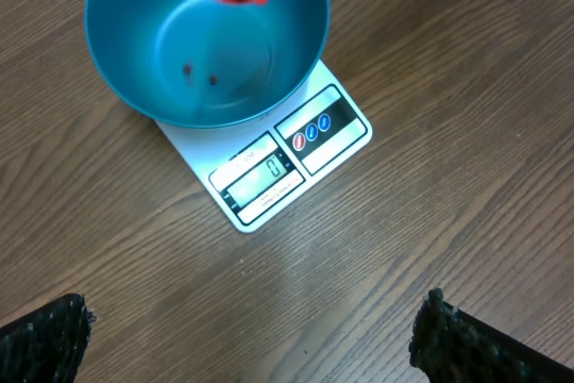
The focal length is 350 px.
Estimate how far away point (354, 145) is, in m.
0.31
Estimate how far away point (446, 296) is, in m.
0.31
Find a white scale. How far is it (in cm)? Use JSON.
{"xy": [259, 160], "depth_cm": 30.3}
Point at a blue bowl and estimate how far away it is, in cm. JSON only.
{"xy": [203, 60], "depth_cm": 29.7}
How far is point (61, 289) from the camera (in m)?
0.31
